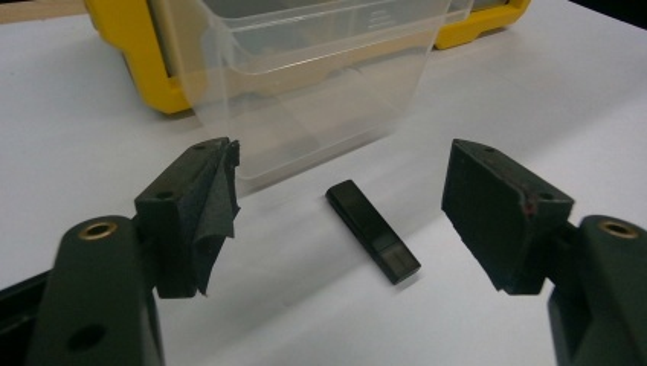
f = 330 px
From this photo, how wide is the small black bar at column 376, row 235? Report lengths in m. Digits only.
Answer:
0.016
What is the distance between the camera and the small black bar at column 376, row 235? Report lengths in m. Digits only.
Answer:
0.165
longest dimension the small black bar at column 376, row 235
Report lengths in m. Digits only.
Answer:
0.060
